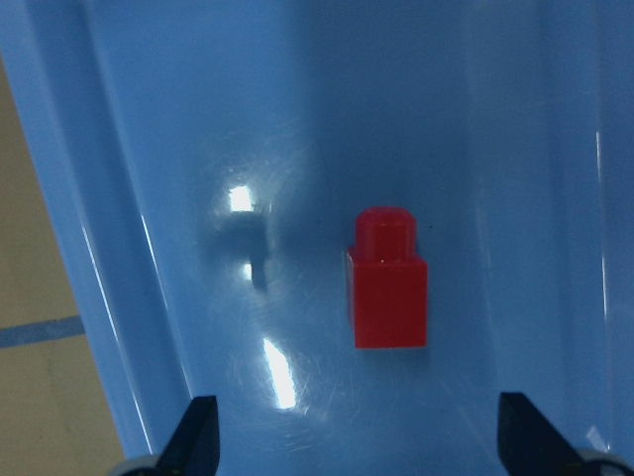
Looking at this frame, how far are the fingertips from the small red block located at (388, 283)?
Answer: My estimate: 5.4 centimetres.
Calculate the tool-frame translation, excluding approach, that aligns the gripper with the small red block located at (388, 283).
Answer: Move 1.6 centimetres to the right and 3.5 centimetres up.
